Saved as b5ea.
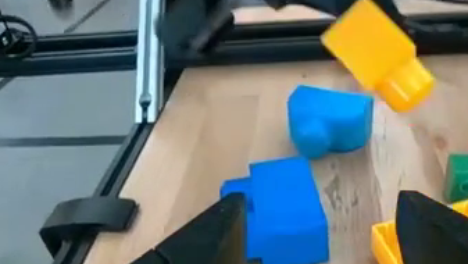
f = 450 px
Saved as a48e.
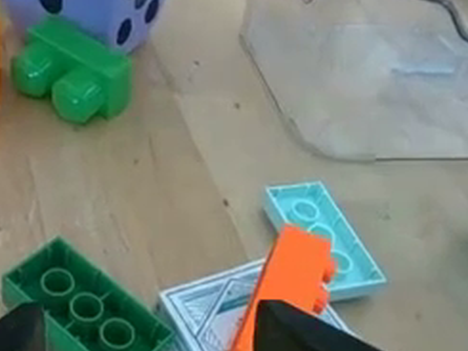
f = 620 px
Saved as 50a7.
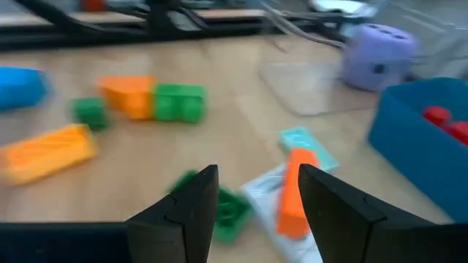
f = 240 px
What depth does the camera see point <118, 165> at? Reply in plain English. 23.3 centimetres from the camera.
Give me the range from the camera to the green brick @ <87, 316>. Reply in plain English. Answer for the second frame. Its depth is about 23.4 centimetres.
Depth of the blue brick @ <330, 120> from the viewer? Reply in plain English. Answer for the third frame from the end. It's roughly 32.1 centimetres from the lens.
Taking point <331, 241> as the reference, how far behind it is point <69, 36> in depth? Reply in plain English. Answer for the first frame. Close to 28.8 centimetres.
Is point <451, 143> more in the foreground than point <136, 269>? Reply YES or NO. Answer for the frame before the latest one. NO.
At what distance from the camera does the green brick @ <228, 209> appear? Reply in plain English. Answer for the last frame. Close to 18.7 centimetres.
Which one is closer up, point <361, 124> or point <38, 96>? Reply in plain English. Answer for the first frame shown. Point <361, 124> is closer to the camera.
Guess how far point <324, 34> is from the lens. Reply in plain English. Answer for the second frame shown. Maybe 33.0 centimetres.
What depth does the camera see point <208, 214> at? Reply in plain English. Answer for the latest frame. Looks like 8.3 centimetres.
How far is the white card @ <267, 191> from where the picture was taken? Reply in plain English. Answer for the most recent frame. Close to 20.3 centimetres.
